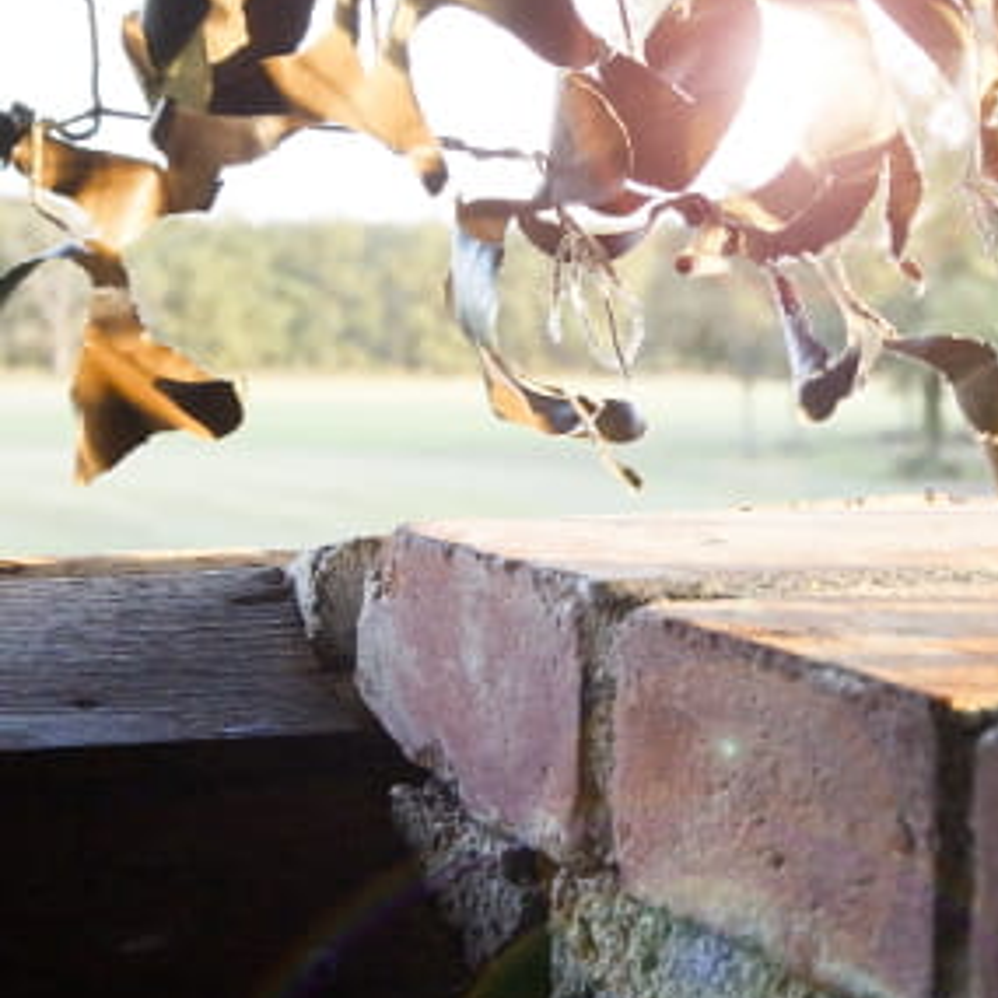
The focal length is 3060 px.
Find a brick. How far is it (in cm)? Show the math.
Position in the image: (779, 803)
Endpoints: (621, 632), (929, 996)
Size in pixels = √((929 − 621)² + (996 − 632)²) = 477 px
Real size ≈ 11.5 cm
Depth = focal length × real size / size in pixels = 3060 × 11.5 / 477 = 73.8 cm
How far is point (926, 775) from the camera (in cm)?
68.6
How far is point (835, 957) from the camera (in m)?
0.725
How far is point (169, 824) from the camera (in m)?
0.904
